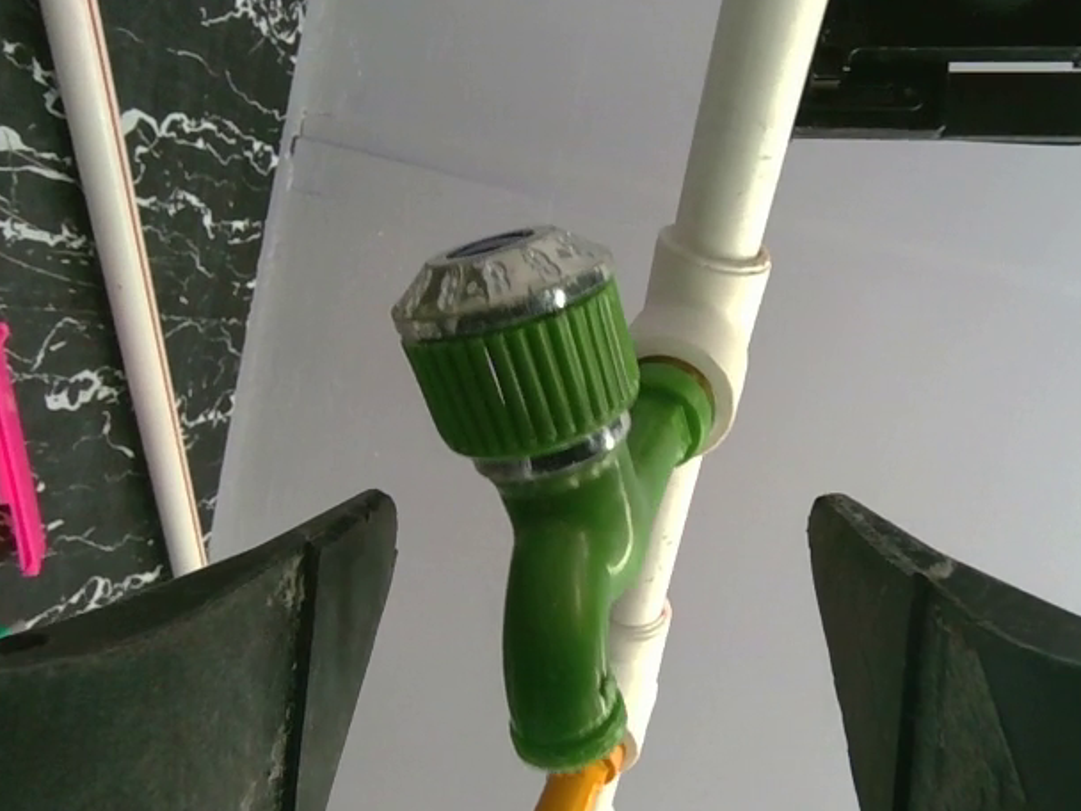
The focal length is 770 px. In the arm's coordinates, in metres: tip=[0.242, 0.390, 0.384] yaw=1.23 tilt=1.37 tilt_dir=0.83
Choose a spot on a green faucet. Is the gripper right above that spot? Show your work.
Green faucet: at (571, 493)
Going straight down, the gripper lands at: (599, 502)
Offset right in the image ≈ -0.003 m
Offset up in the image ≈ 0.018 m
Image right, in the arm's axes = (cos(yaw), sin(yaw)) = (cos(1.23), sin(1.23)) = (0.334, 0.942)
Image up, in the arm's axes = (-sin(yaw), cos(yaw)) = (-0.942, 0.334)
Move = offset right × image right + offset up × image up = -0.003 × (0.334, 0.942) + 0.018 × (-0.942, 0.334) = (-0.018, 0.003) m
Target = tip + move = (0.242, 0.390) + (-0.018, 0.003) = (0.224, 0.393) m
Distance to move = √((-0.018)² + 0.003²) = 0.018 m
Lined up (within 0.02 m)? 0.018 < 0.02, so yes
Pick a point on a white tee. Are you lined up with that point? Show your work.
White tee: at (704, 324)
Going straight down, the gripper lands at: (599, 502)
Offset right in the image ≈ 0.060 m
Offset up in the image ≈ -0.043 m, after correcting for the viewing angle (in raw pixels, the point is above the landing spot)
Image right, in the arm's axes = (cos(yaw), sin(yaw)) = (cos(1.23), sin(1.23)) = (0.334, 0.942)
Image up, in the arm's axes = (-sin(yaw), cos(yaw)) = (-0.942, 0.334)
Move = offset right × image right + offset up × image up = 0.060 × (0.334, 0.942) + (-0.043) × (-0.942, 0.334) = (0.061, 0.042) m
Target = tip + move = (0.242, 0.390) + (0.061, 0.042) = (0.303, 0.432) m
Distance to move = √(0.061² + 0.042²) = 0.074 m
Lined up (within 0.02 m)? 0.074 ≥ 0.02, so no
